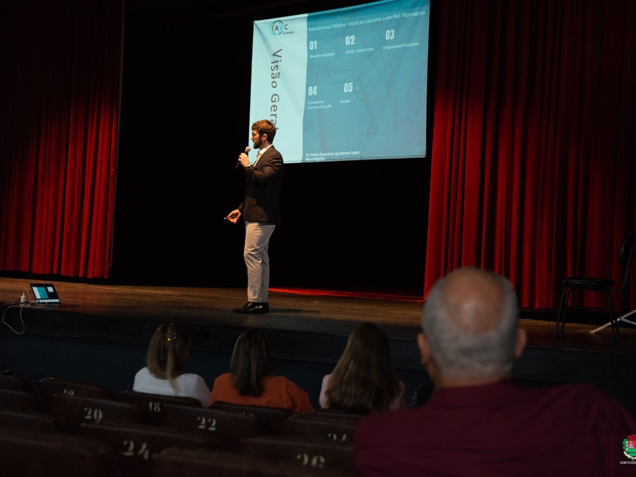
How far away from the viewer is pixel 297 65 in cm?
696

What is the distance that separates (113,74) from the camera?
778cm

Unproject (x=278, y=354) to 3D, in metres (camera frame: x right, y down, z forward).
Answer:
(-0.23, 0.68, 3.85)

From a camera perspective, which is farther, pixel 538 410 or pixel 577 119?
pixel 577 119

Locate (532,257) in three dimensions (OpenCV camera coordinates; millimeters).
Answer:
(1785, 155, 5497)

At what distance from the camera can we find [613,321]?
392 centimetres

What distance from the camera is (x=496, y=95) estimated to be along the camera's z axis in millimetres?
5696

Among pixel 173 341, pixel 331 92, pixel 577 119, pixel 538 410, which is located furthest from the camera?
pixel 331 92

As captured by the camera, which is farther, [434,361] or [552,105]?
[552,105]

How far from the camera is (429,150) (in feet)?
23.5

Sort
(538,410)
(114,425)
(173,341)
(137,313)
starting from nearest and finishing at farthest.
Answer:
(538,410) < (114,425) < (173,341) < (137,313)

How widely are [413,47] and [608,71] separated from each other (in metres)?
1.86

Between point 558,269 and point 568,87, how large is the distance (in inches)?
57.7

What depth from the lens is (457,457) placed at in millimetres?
1007

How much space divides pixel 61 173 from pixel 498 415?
794 cm

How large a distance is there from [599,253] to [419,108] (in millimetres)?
2168

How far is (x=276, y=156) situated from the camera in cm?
467

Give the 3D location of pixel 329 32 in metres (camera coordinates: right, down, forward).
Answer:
(0.12, -2.11, 6.79)

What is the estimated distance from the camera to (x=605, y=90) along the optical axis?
5.16 metres

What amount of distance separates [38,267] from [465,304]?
26.2ft

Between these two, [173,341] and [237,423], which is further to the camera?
[173,341]

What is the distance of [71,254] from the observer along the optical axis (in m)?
7.94

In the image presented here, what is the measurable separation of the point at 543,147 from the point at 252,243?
2570mm
